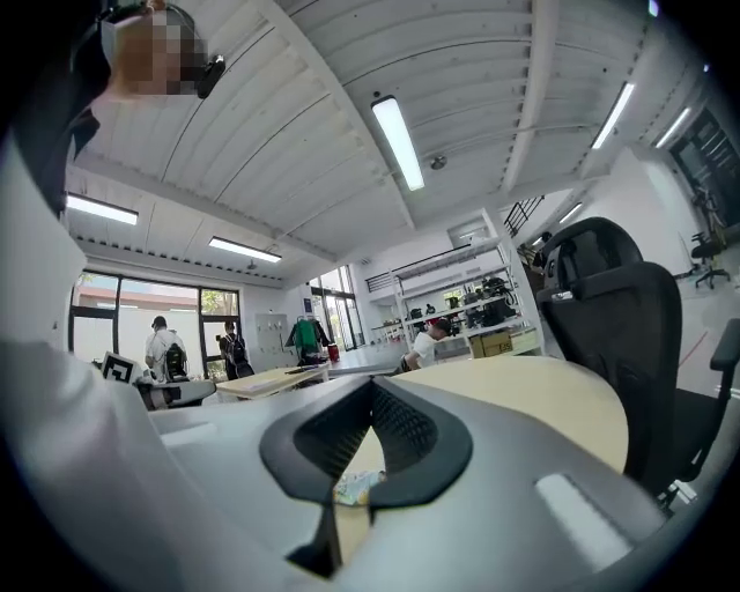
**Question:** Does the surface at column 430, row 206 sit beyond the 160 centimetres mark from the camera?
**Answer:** yep

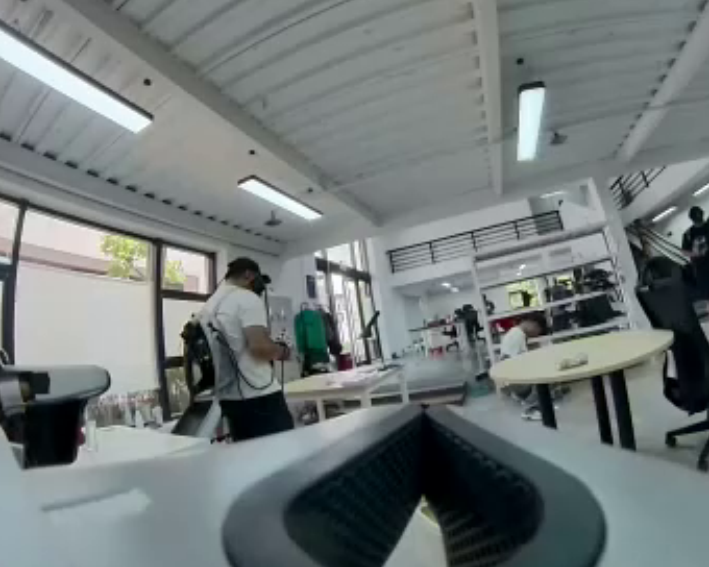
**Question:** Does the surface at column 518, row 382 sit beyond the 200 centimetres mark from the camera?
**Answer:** nope

